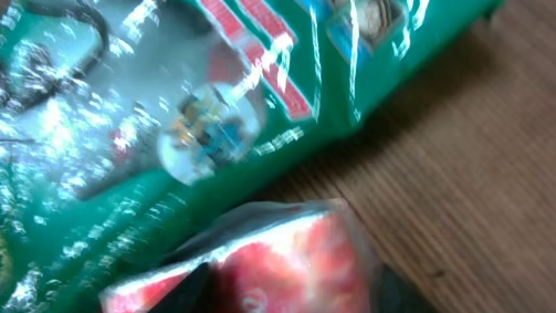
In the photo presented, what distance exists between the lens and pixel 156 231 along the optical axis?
0.108 m

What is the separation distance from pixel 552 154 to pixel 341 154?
5.7cm

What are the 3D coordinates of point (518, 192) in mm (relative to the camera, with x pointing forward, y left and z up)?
(94, -66, -10)

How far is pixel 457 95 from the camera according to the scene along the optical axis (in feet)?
0.335

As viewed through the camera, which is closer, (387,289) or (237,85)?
(387,289)

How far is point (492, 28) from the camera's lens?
0.332 ft

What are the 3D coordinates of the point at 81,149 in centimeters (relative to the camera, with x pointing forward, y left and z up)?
(12.4, 6.7, 0.2)

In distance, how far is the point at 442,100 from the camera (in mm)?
103

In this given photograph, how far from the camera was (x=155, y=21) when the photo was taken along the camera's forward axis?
122 mm

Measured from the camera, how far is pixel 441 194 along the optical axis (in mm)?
101

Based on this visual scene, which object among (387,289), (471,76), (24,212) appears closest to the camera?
(387,289)

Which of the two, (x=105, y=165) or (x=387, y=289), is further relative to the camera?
(x=105, y=165)

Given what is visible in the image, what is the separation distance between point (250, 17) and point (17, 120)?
0.096 meters

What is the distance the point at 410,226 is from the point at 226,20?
84 millimetres

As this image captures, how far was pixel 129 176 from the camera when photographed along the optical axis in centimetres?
11.5

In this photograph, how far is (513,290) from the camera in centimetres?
9.2

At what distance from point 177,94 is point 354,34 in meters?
0.057

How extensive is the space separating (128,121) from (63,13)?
5.3cm

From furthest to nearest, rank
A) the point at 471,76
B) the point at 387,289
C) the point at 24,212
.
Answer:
1. the point at 24,212
2. the point at 471,76
3. the point at 387,289

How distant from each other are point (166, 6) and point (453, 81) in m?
0.096

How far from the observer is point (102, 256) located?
0.114m

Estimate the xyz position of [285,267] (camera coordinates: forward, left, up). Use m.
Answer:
(0.086, -0.002, -0.026)

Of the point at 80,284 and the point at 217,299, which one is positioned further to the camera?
the point at 80,284
